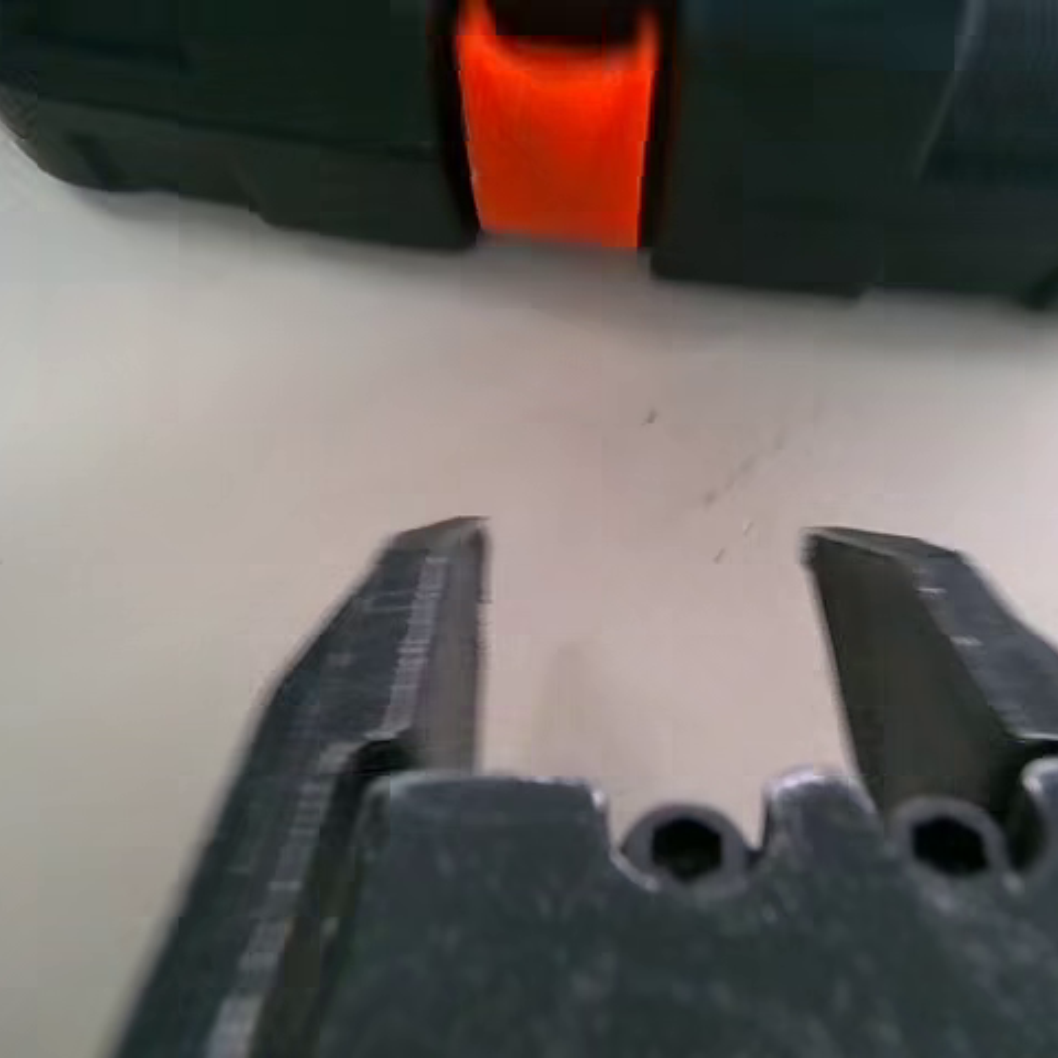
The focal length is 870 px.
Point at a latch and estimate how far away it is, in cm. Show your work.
Pixel: (554, 124)
Endpoints: (541, 238), (556, 49)
Apparent span = √((556 − 541)² + (238 − 49)²) = 190 px
Physical span ≈ 2.9 cm
Depth = focal length × physical span / apparent span = 870 × 2.9 / 190 = 13.3 cm
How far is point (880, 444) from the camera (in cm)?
15.1
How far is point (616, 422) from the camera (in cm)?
15.0
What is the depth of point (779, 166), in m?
0.126
